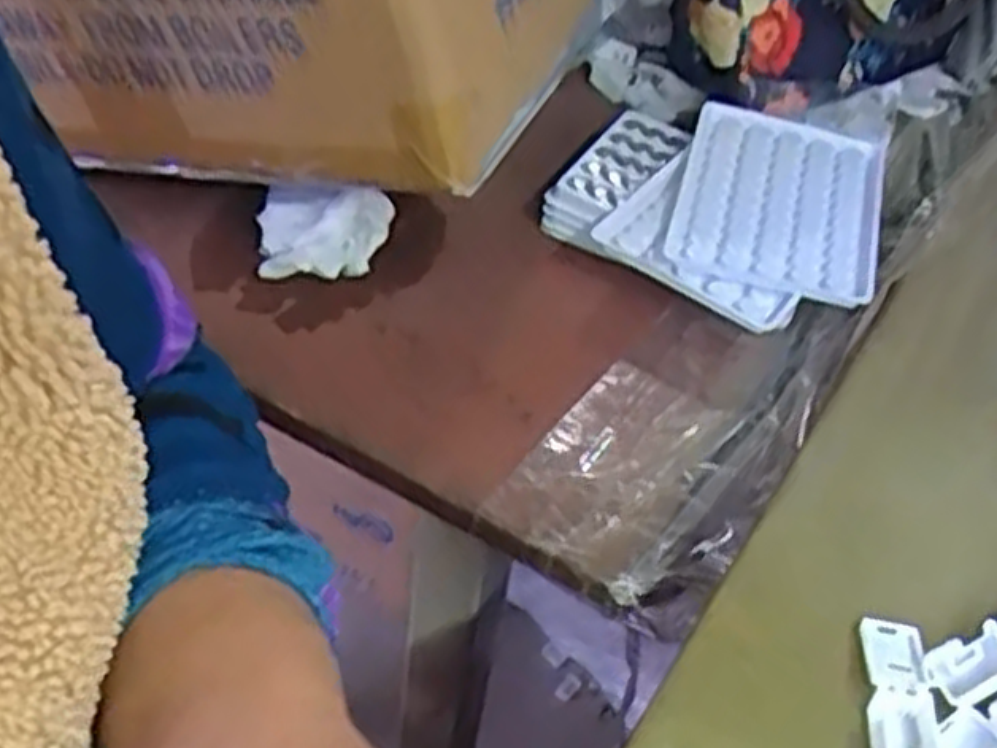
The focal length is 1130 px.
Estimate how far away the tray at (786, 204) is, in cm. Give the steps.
Opposite edges: (679, 185), (878, 234)
Real span ~ 9.8 cm
Span in the image = sqrt((878 - 679)**2 + (234 - 185)**2) = 205 px
Depth = focal length * real span / span in the image = 1130 * 9.8 / 205 = 54.0 cm
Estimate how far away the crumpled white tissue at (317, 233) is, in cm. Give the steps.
Opposite edges: (256, 218), (394, 218)
Real span ~ 6.0 cm
Span in the image = 394 - 256 = 138 px
Depth = focal length * real span / span in the image = 1130 * 6.0 / 138 = 49.1 cm
